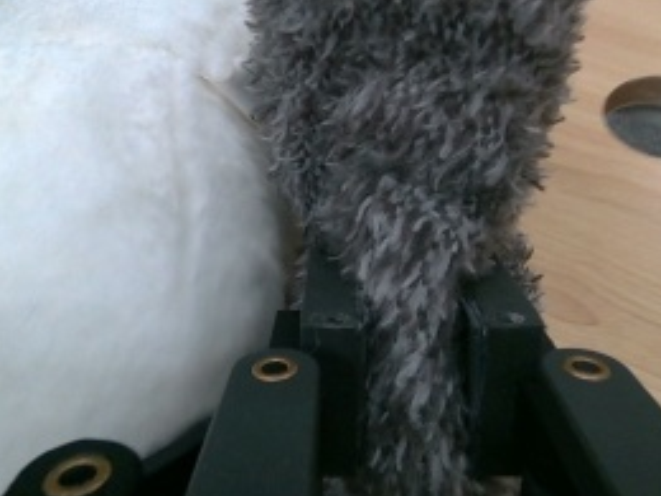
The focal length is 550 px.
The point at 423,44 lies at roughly 8 centimeters from the camera.
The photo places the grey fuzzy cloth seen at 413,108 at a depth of 8 centimeters.
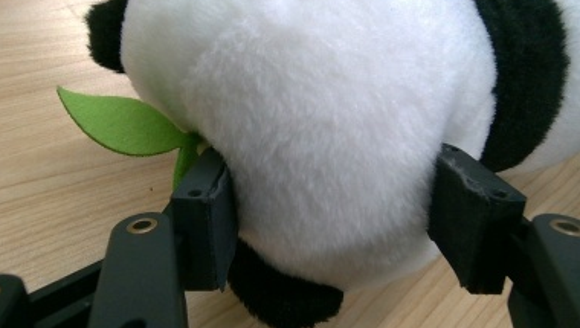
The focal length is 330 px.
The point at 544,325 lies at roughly 6 centimeters from the camera.
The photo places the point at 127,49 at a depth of 11 centimeters.
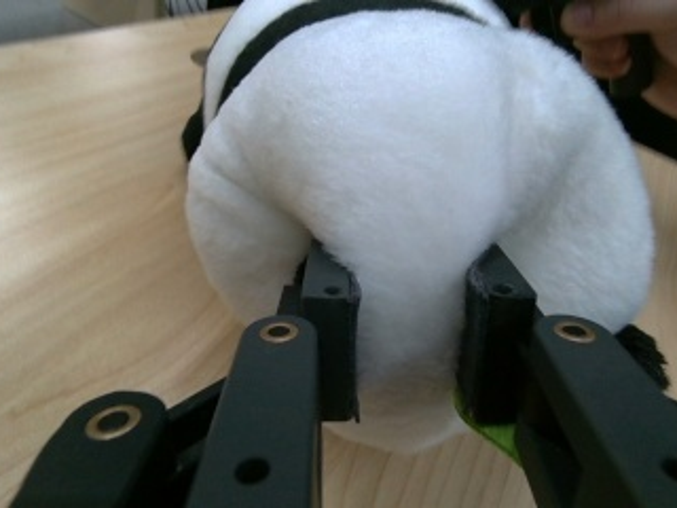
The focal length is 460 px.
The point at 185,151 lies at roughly 27 centimeters from the camera.
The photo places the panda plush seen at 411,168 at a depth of 9 centimeters.
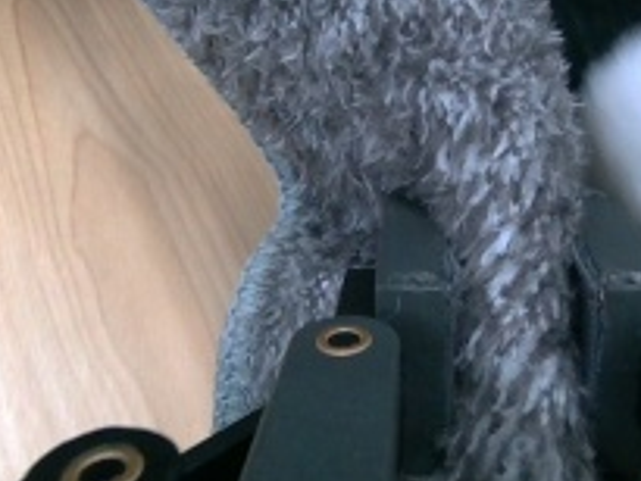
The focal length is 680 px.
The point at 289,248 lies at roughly 11 centimeters from the camera.
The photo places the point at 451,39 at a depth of 9 centimeters.
